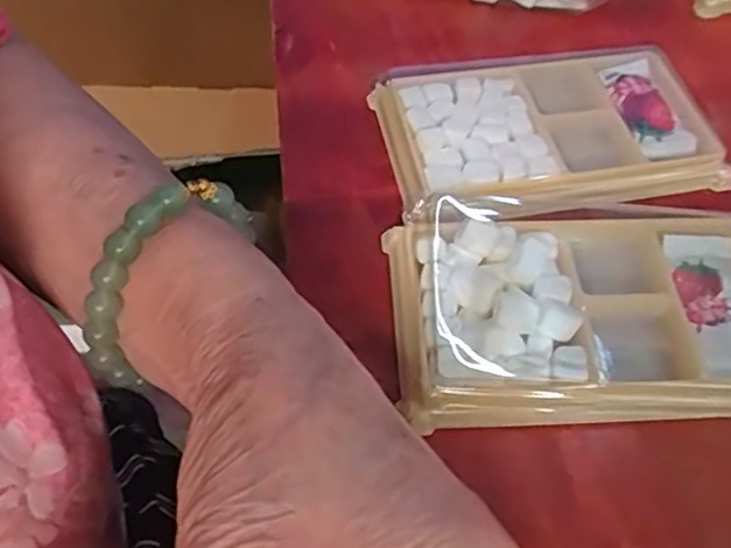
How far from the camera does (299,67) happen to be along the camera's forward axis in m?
0.320

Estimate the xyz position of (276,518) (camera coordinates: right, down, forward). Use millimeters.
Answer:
(-17, 46, 129)

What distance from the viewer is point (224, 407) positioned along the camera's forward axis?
14.5 centimetres

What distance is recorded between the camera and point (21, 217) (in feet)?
0.726

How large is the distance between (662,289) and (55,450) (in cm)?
20.6

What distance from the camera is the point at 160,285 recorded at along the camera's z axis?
186mm

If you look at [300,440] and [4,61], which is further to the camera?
[4,61]

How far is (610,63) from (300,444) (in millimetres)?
249

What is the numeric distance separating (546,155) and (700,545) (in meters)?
0.152

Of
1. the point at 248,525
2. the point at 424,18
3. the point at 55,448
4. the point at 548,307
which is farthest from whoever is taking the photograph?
the point at 424,18

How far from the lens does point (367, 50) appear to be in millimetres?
328

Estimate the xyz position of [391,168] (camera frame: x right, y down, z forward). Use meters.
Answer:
(0.011, -0.044, 0.282)

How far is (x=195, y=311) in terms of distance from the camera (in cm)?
17.1

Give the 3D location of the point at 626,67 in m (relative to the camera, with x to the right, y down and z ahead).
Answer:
(0.120, -0.095, 0.311)

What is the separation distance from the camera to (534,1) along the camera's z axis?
14.17 inches

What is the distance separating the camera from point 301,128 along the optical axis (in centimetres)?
29.6

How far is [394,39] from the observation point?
339 millimetres

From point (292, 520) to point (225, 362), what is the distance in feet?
0.134

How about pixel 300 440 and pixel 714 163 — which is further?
pixel 714 163

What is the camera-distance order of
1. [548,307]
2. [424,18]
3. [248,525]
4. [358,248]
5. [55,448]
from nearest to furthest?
1. [248,525]
2. [55,448]
3. [548,307]
4. [358,248]
5. [424,18]

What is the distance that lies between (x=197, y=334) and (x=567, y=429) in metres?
0.123

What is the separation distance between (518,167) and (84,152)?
0.159 m

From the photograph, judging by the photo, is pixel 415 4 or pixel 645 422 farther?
pixel 415 4
